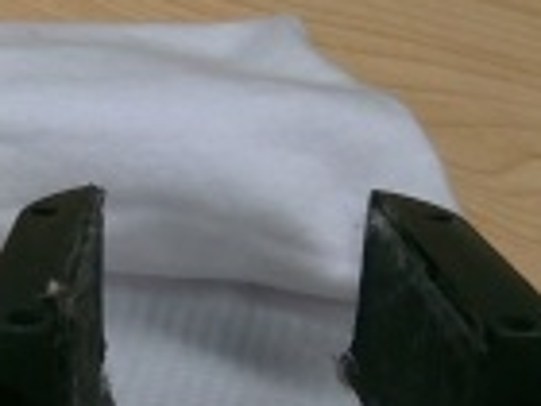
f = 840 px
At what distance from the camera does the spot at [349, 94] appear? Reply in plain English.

Roughly 14.4 cm from the viewpoint.

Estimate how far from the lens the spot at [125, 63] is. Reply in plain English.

Close to 14.4 cm.

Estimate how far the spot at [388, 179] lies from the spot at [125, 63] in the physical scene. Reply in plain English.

Straight line: 4.8 cm.

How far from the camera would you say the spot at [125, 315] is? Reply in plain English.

Roughly 14.8 cm from the viewpoint.

